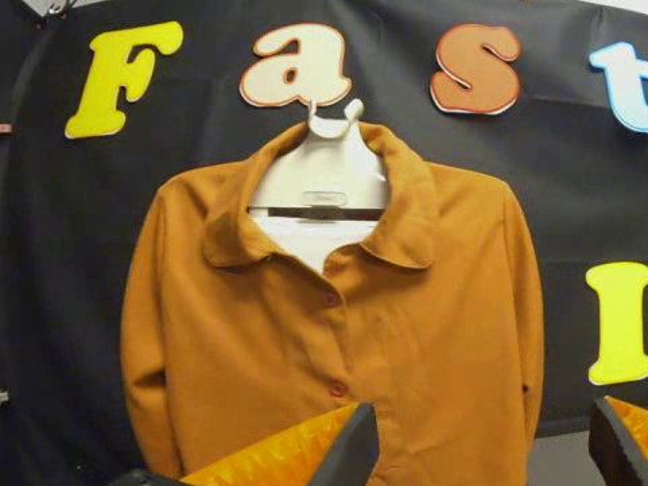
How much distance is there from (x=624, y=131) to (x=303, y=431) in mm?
1065

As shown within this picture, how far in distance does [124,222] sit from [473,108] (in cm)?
79.3

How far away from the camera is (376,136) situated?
1.554ft

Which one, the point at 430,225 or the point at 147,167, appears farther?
the point at 147,167

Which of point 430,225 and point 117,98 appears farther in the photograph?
point 117,98

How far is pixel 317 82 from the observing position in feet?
2.876

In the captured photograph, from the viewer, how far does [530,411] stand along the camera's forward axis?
39.0cm

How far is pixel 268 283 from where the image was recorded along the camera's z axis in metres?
0.416

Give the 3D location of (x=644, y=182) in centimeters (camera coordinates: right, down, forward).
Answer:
(74.2, -16.5, 82.8)

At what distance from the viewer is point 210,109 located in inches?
34.73

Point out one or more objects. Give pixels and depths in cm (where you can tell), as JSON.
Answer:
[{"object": "orange-brown buttoned shirt", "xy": [338, 353], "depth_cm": 40.3}, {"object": "white hanger", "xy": [324, 170]}]

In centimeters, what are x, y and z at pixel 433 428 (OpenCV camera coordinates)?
(9.2, 20.9, 38.8)

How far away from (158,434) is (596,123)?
1.071 meters

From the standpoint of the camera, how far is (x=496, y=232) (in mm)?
418

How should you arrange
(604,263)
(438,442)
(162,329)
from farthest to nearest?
(604,263) > (162,329) > (438,442)

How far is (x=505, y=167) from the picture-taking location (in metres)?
0.864

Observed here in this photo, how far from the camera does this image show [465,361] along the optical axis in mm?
395

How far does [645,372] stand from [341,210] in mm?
888
